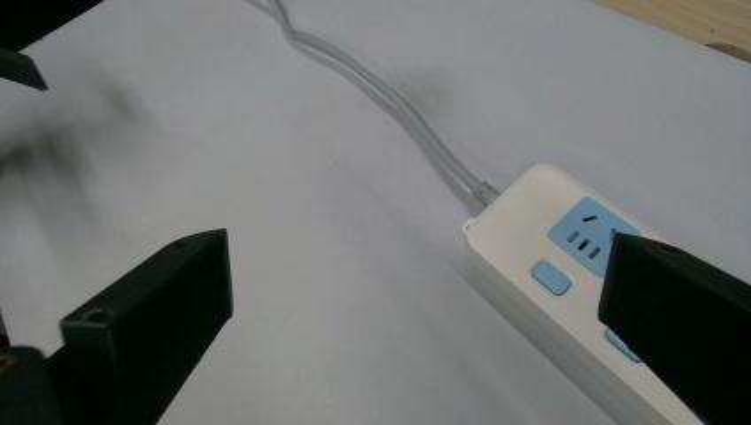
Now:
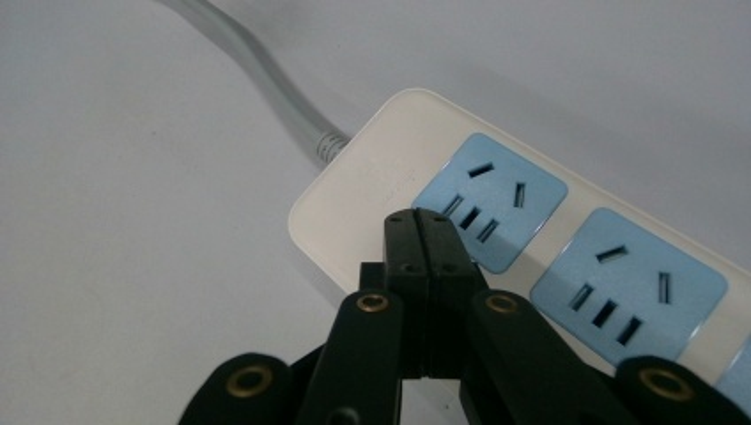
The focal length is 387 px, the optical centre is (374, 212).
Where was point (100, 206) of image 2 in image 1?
[297, 209]
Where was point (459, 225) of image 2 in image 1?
[577, 248]
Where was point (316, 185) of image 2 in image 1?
[484, 214]
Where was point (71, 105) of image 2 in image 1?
[266, 134]
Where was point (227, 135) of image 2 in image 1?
[395, 172]
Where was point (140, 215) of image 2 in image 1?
[331, 218]
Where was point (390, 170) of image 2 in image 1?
[533, 212]
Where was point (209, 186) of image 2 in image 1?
[384, 205]
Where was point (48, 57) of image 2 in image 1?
[244, 96]
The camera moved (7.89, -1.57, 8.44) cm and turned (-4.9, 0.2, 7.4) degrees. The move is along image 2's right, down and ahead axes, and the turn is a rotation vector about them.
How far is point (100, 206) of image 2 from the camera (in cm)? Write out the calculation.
Match in image 1: (297, 209)
Lens distortion: small
Corrected for the turn = (297, 209) rotated by (4.9, -0.2, -7.4) degrees = (293, 186)
Parallax in x = 293 - 100 = 193 px
Pixels from centre = 293 - 374 = -81 px
Depth = (focal length · move right - pixels from centre · move ahead) / parallax = (387 · 7.89 - (-81) · 8.44) / 193 = (3053.43 - (-683.64)) / 193 = 3737.07 / 193 = 19.4 cm
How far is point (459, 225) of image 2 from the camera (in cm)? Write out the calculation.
Match in image 1: (577, 248)
Lens distortion: small
Corrected for the turn = (577, 248) rotated by (4.9, -0.2, -7.4) degrees = (576, 189)
Parallax in x = 576 - 459 = 117 px
Pixels from centre = 576 - 374 = 202 px
Depth = (focal length · move right - pixels from centre · move ahead) / parallax = (387 · 7.89 - 202 · 8.44) / 117 = (3053.43 - 1704.88) / 117 = 1348.55 / 117 = 11.5 cm
